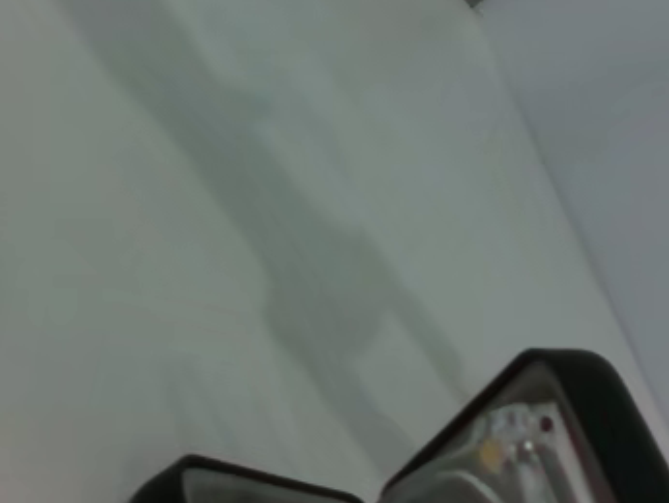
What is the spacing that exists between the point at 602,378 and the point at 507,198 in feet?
1.14

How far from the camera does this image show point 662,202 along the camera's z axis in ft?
1.94

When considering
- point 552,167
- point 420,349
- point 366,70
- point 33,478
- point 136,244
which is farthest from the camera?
point 552,167

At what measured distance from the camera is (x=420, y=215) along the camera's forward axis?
45.0 cm

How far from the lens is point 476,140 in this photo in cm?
57.2

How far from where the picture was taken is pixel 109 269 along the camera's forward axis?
26.8 centimetres

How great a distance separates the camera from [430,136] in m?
0.52

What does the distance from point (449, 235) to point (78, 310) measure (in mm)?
237

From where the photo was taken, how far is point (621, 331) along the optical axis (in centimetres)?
58.7

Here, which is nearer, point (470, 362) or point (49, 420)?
point (49, 420)

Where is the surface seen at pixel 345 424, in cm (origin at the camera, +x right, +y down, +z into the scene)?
(0.3, 4.6, 31.4)

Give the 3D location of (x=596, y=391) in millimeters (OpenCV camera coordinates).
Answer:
(47, 25, 215)

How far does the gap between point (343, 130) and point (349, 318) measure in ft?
0.36

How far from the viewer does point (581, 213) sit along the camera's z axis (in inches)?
24.55

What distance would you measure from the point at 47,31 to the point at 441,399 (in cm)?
16.5

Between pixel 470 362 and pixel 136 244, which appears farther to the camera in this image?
pixel 470 362

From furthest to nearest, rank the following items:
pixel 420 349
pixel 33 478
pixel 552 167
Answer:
pixel 552 167 → pixel 420 349 → pixel 33 478

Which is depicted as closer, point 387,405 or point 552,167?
point 387,405

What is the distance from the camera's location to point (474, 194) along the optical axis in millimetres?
523

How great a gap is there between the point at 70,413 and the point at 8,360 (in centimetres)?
1.7

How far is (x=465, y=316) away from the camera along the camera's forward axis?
1.404ft

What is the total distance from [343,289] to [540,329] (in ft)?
0.51

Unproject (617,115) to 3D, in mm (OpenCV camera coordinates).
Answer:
(147, -71, 626)
